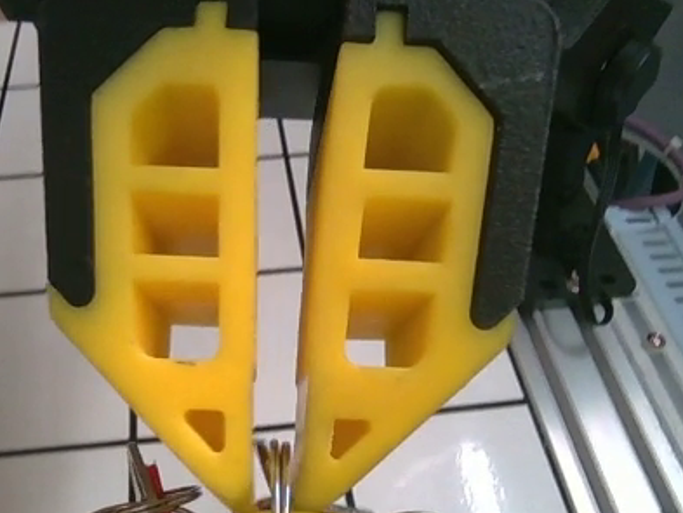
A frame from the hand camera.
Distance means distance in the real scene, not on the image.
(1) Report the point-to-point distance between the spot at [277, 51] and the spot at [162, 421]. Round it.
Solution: 3 inches
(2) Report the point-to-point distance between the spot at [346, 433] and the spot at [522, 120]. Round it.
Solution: 2 inches
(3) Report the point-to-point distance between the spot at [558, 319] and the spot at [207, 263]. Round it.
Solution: 13 inches
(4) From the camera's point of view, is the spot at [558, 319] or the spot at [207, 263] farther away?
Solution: The spot at [558, 319]
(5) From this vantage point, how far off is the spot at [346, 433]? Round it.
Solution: 4 inches
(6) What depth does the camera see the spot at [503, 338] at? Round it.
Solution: 4 inches
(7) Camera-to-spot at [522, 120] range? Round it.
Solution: 3 inches
